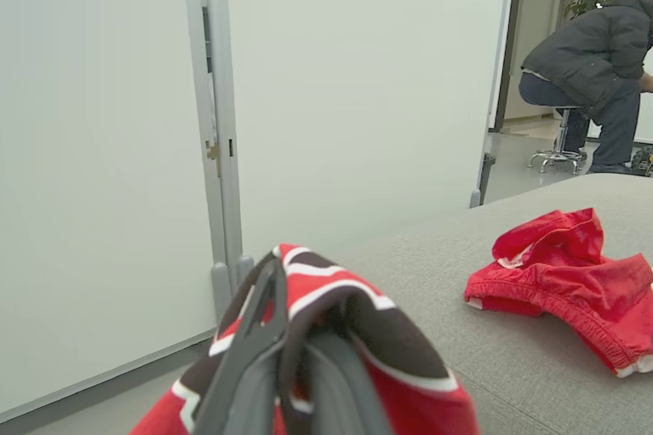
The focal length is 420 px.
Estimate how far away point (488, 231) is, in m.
0.680
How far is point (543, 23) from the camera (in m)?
4.153
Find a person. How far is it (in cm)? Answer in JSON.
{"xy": [595, 67], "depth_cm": 225.8}
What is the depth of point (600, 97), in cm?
225.6
